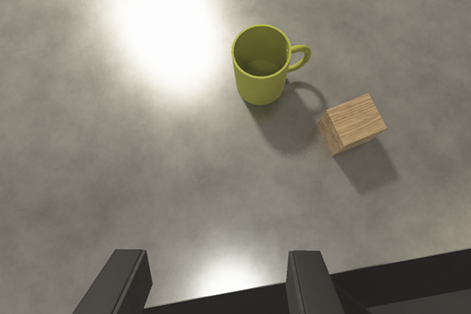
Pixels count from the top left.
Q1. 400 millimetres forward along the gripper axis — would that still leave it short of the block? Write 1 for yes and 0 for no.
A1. 0

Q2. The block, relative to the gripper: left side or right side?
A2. Right

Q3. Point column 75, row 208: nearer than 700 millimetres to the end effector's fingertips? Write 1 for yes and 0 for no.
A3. 1

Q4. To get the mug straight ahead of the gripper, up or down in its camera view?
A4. Up

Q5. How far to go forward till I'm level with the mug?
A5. 444 millimetres

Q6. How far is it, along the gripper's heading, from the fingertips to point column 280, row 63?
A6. 417 millimetres

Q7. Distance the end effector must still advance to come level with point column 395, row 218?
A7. 286 millimetres

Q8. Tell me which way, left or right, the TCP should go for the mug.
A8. Right

